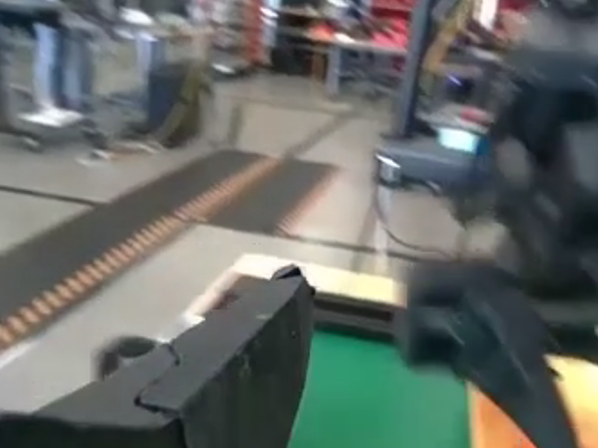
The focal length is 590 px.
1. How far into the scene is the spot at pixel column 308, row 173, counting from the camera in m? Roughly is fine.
~3.9 m.
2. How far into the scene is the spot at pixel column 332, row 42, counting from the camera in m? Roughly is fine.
~5.5 m.
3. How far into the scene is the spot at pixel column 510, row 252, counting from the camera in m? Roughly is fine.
~0.3 m.
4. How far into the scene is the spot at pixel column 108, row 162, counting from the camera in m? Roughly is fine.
~3.9 m.
